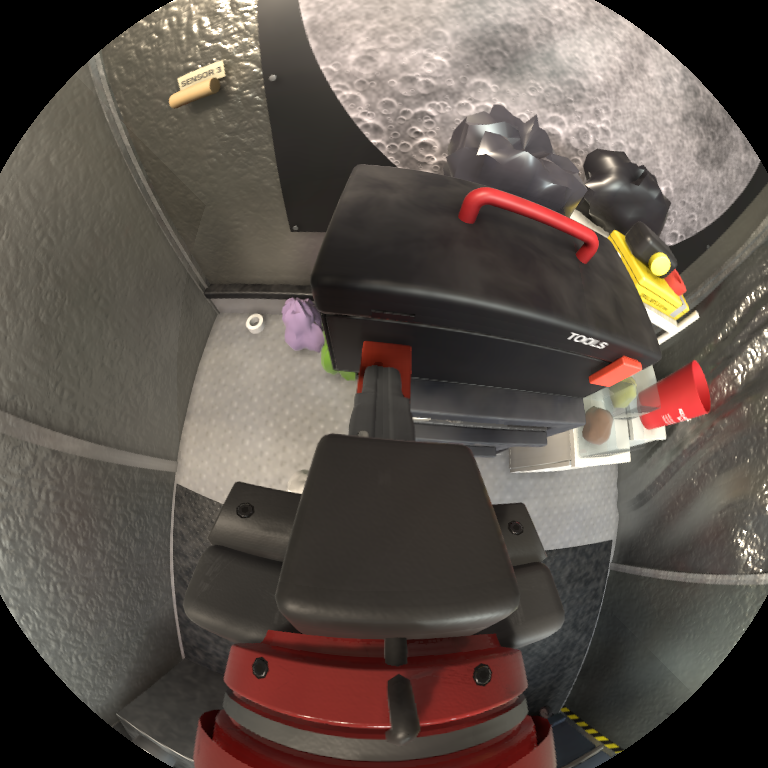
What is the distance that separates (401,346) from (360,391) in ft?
0.158

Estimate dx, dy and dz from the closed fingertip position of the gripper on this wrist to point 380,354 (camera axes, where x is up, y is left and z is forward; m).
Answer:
(0.017, 0.001, 0.019)

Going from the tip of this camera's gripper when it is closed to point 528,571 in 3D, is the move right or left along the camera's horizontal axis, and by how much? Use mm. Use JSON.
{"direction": "right", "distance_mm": 34}

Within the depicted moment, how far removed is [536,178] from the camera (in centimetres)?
20.2

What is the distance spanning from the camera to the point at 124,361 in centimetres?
59.2

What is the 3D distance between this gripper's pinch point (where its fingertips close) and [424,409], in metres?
0.107

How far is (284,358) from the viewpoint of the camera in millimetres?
1129

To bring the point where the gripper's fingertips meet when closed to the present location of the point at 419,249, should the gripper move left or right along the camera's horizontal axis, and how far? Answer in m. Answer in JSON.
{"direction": "right", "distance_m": 0.024}

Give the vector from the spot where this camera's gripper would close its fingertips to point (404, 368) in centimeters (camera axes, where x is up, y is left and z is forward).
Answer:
(0.7, -1.6, 1.4)

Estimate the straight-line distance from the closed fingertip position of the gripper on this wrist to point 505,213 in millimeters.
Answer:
186

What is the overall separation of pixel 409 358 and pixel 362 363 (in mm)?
34

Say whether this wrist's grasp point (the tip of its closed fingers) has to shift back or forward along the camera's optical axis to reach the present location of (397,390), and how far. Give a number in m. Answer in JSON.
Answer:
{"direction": "back", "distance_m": 0.031}

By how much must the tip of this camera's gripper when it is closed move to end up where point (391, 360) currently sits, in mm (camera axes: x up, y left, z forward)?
(13, -7, 17)

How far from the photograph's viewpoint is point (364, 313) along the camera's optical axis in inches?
6.52

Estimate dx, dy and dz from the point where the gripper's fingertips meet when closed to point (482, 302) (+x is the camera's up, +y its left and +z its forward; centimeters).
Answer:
(4.5, -6.0, -2.3)

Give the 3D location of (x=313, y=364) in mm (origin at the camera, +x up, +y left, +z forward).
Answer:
(86, 310, 1130)

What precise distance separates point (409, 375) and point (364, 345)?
40mm

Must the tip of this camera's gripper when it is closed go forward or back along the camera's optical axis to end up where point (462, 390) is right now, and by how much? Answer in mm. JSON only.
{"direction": "forward", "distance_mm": 104}

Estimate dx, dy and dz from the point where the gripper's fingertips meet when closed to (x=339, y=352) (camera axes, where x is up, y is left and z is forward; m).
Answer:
(0.024, 0.038, 0.059)

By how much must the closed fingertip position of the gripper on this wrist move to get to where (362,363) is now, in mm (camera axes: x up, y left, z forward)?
(11, 13, 13)
